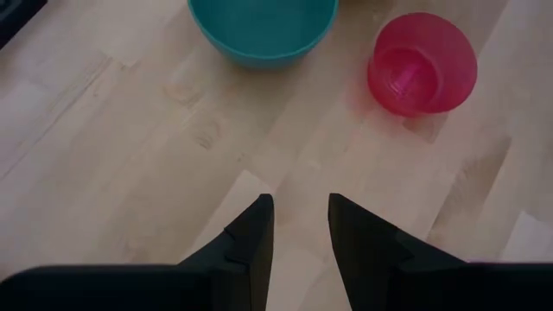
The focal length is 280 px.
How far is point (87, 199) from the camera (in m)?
0.293
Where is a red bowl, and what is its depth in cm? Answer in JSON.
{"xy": [423, 65], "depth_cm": 34.8}
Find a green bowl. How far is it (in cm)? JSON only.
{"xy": [263, 31], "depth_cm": 33.1}
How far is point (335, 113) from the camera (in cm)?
33.3
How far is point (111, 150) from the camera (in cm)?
30.3
